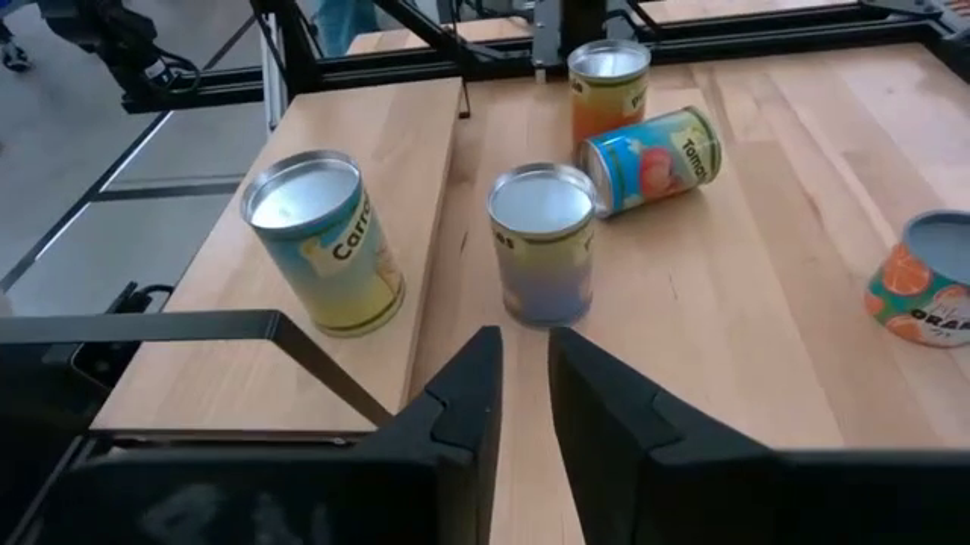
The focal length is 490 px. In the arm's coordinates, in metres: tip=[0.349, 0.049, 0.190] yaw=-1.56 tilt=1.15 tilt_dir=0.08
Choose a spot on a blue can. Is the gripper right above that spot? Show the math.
Blue can: at (652, 159)
Spot straight below the gripper: below the image
Error right in the image ≈ 0.101 m
Error up in the image ≈ 0.268 m
Image right, in the arm's axes = (cos(yaw), sin(yaw)) = (cos(-1.56), sin(-1.56)) = (0.011, -1.000)
Image up, in the arm's axes = (-sin(yaw), cos(yaw)) = (1.000, 0.011)
Move = error right × image right + error up × image up = 0.101 × (0.011, -1.000) + 0.268 × (1.000, 0.011) = (0.269, -0.098) m
Target = tip + move = (0.349, 0.049) + (0.269, -0.098) = (0.618, -0.049) m
Distance to move = √(0.269² + (-0.098)²) = 0.286 m
Lined up (within 0.02 m)? 0.286 ≥ 0.02, so no
